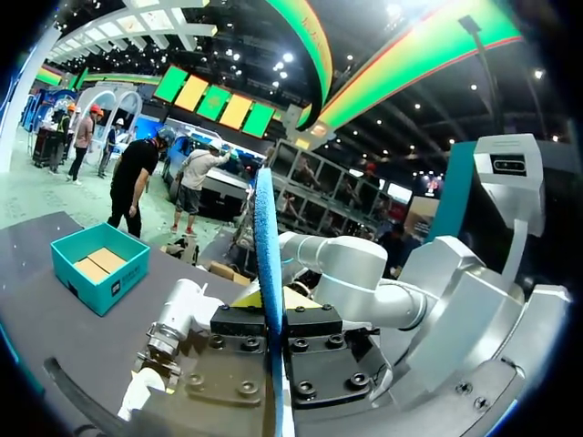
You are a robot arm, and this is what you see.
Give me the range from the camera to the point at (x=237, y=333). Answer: 7.5 centimeters
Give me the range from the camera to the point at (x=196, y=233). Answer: 329.1 centimeters
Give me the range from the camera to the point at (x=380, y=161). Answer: 616.1 centimeters
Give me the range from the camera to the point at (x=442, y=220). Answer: 172.0 centimeters
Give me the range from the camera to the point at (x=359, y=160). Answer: 629.6 centimeters
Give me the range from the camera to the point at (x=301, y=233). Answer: 245.6 centimeters
